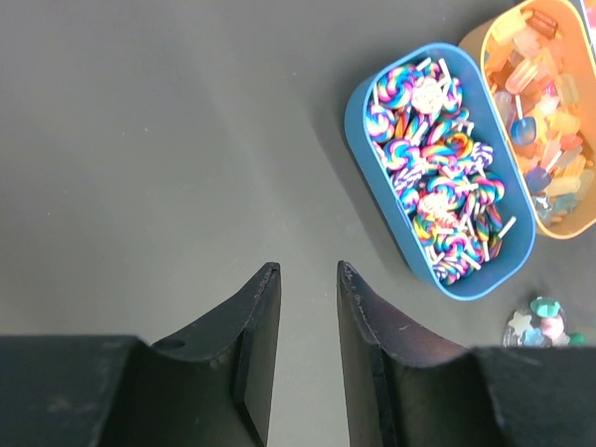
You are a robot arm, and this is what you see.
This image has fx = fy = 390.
At what distance from the camera does the spot at pixel [388, 68] appear? Measure in cm.
~25.7 centimetres
What depth would a depth sensor at the camera report for the spot at pixel [543, 200]? Measure in cm.
~33.4 centimetres
Depth reading at the spot at pixel [263, 216]? Measure in cm.
~29.1 centimetres
how far away is the spot at pixel [369, 71] from the camera in this shot
Measure in cm.
~29.7 centimetres
Depth of the spot at pixel [473, 114] from the viewer? Measure in cm.
~29.8 centimetres
If I'm looking through this camera, how far away is the spot at pixel [583, 107]? Measure in cm.
~32.4 centimetres
Quick one: depth of the spot at pixel [525, 317]? Measure in cm.
~36.1 centimetres
Distance from the spot at pixel [583, 107] to the spot at pixel [543, 200]? Measure in cm.
~8.4 centimetres
